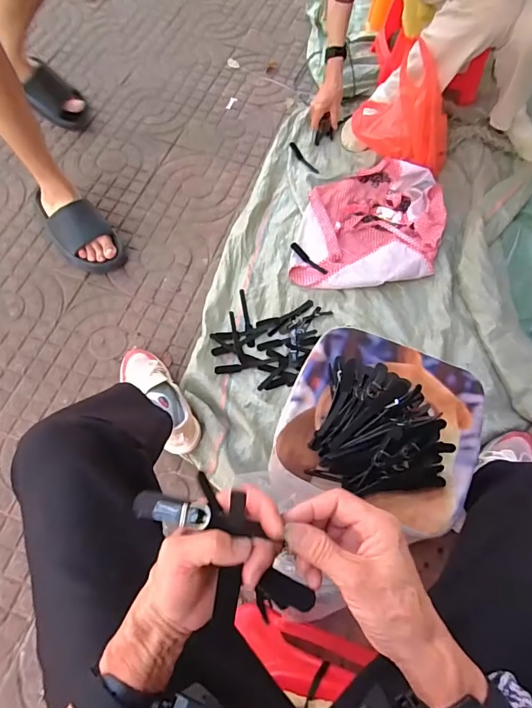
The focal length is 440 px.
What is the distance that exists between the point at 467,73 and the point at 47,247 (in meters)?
1.359

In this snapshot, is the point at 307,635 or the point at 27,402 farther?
the point at 27,402

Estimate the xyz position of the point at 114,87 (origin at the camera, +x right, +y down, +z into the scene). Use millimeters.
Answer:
(-478, -840, 1369)

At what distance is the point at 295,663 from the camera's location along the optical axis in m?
0.533

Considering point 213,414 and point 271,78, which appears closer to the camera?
point 213,414

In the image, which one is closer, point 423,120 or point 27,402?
point 27,402

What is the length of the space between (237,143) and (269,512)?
4.023ft

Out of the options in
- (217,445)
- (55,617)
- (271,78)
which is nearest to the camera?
(55,617)

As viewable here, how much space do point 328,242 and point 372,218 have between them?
15.9 centimetres

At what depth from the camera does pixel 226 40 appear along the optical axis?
1542 millimetres

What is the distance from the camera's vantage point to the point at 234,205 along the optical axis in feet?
3.805

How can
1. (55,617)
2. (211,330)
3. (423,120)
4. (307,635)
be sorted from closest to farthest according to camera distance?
(55,617) < (307,635) < (211,330) < (423,120)

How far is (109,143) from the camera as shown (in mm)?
1252

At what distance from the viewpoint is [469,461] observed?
589 millimetres

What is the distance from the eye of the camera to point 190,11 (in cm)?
159.4

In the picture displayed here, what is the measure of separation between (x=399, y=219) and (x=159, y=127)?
2.502 ft

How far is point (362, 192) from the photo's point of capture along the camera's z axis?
1.196 m

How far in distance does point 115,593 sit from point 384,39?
1.713 metres

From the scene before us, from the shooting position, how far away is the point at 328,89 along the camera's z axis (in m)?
1.222

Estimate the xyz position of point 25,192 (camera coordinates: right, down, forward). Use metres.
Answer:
(-0.636, -0.429, 1.151)

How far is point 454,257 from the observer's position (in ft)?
3.588

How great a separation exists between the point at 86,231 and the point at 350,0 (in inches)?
34.92

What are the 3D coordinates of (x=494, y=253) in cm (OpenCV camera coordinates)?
(58.3, -25.7, 110.8)
